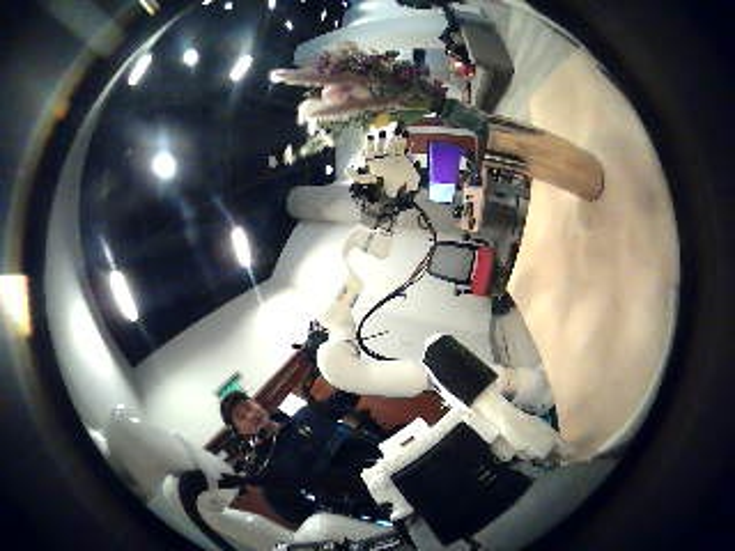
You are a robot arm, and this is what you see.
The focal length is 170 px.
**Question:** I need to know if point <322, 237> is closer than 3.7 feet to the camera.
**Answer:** no

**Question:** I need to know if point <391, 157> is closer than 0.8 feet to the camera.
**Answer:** no

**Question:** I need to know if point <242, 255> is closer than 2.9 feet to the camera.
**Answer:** no

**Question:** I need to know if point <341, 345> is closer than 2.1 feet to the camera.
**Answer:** yes

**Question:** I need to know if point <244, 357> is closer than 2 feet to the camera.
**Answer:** no

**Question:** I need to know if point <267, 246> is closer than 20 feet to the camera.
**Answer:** yes

